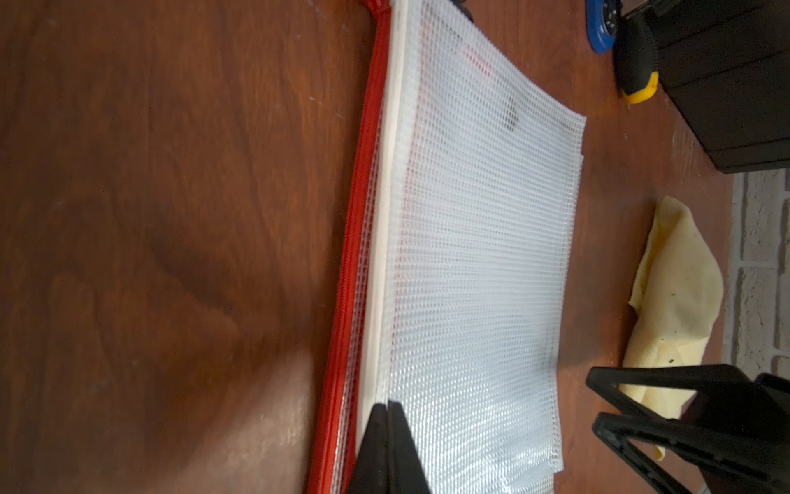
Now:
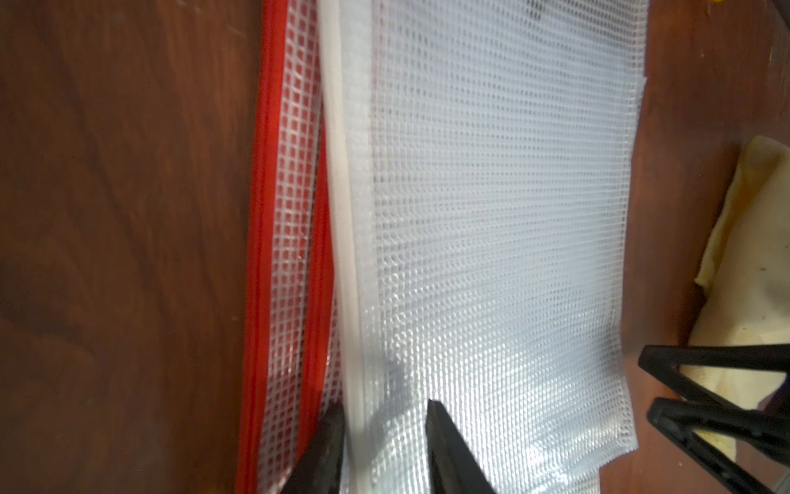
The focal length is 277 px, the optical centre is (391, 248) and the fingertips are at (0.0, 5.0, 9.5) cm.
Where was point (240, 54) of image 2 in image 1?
[340, 131]
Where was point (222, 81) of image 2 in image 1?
[329, 147]
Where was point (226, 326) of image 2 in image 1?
[317, 309]
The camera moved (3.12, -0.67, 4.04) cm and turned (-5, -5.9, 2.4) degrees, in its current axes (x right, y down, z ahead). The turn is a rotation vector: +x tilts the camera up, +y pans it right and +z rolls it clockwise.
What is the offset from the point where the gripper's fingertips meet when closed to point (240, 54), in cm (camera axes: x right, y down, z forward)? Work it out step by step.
In image 1: (340, 131)
Lens distortion: small
Without the rotation = (340, 131) rotated by (5, 5.9, -2.4) degrees = (362, 105)
Parallax in x = 362 − 240 = 122 px
Pixels from centre = 362 − 391 = -29 px
Depth = (focal length × move right − pixels from centre × move ahead) ÷ parallax = (277 × 3.12 − (-29) × 4.04) ÷ 122 = (864.24 − (-117.16)) ÷ 122 = 981.4 ÷ 122 = 8.0 cm
Right of the camera ≈ -4.4 cm
Down from the camera ≈ -5.3 cm
Offset = (right, down, depth) − fingertips = (-4.4, -5.3, 8.0) − (0.0, 5.0, 9.5) = (-4.4, -10.3, -1.5) cm
Is that point where the fingertips would close? no
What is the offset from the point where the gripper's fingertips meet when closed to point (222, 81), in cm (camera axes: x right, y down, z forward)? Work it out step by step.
In image 1: (329, 147)
Lens distortion: small
Without the rotation = (329, 147) rotated by (5, 5.9, -2.4) degrees = (352, 123)
Parallax in x = 352 − 222 = 130 px
Pixels from centre = 352 − 391 = -39 px
Depth = (focal length × move right − pixels from centre × move ahead) ÷ parallax = (277 × 3.12 − (-39) × 4.04) ÷ 130 = (864.24 − (-157.56)) ÷ 130 = 1021.8 ÷ 130 = 7.9 cm
Right of the camera ≈ -4.8 cm
Down from the camera ≈ -4.4 cm
Offset = (right, down, depth) − fingertips = (-4.8, -4.4, 7.9) − (0.0, 5.0, 9.5) = (-4.8, -9.4, -1.6) cm
Is that point where the fingertips would close? no
